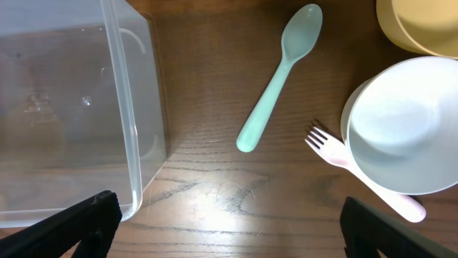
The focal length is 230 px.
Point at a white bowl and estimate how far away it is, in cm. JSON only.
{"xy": [399, 121], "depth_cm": 24.0}
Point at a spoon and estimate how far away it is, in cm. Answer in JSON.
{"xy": [301, 32], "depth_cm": 22.5}
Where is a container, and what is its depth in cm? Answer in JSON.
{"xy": [83, 146], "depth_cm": 27.5}
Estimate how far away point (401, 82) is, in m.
0.23
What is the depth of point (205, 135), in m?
0.26
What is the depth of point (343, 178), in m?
0.26
